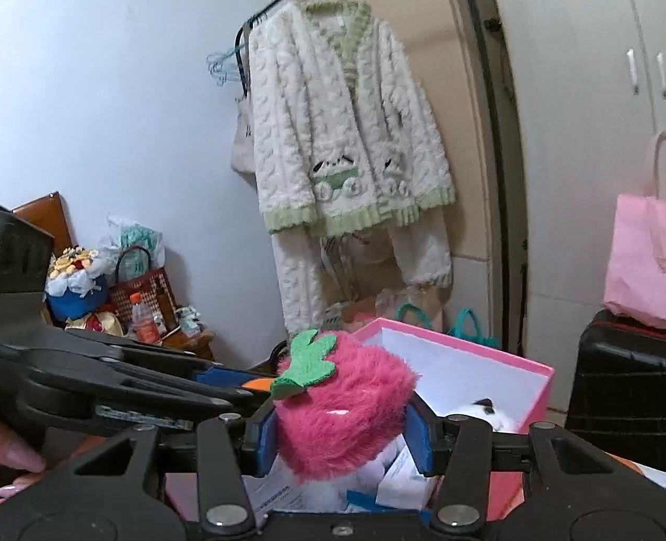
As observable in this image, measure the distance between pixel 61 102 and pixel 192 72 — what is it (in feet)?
1.63

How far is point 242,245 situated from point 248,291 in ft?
0.62

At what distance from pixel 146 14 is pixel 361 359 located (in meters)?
1.55

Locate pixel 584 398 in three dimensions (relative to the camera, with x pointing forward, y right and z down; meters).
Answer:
(0.715, 0.566, 0.271)

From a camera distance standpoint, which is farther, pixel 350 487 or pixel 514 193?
pixel 514 193

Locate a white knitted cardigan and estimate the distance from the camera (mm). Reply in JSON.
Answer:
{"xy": [342, 139], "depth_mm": 927}

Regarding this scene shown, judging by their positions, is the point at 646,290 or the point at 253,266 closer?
the point at 646,290

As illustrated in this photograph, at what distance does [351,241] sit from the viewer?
1475mm

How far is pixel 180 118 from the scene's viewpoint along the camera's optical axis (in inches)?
50.46

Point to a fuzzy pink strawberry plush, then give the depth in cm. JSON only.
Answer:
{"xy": [342, 406], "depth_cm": 11.6}

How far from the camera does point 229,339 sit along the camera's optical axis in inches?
60.85

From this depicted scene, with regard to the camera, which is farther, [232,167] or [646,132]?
[232,167]

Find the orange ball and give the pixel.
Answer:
[259, 384]

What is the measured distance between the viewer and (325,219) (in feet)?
3.15

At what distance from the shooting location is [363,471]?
0.30m

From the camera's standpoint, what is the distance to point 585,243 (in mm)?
818

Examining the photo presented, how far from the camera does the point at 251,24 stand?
116.9 centimetres

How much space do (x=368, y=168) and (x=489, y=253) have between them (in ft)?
1.56

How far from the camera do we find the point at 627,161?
679mm

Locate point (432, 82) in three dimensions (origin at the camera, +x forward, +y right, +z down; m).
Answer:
(1.072, 0.296, -0.580)
